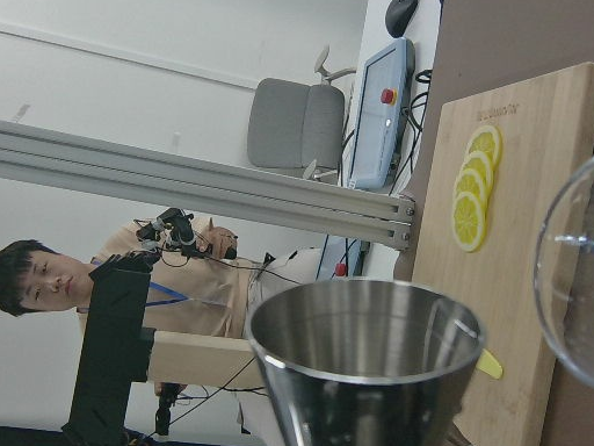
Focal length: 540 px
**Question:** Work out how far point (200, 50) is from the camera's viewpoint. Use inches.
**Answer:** 100.4 inches

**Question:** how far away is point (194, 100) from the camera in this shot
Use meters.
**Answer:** 2.550 meters

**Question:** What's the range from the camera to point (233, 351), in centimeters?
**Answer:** 130.0 centimeters

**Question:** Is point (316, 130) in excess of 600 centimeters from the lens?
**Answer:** no

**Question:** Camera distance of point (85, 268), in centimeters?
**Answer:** 160.3 centimeters

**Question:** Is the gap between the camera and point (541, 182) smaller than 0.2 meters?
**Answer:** no

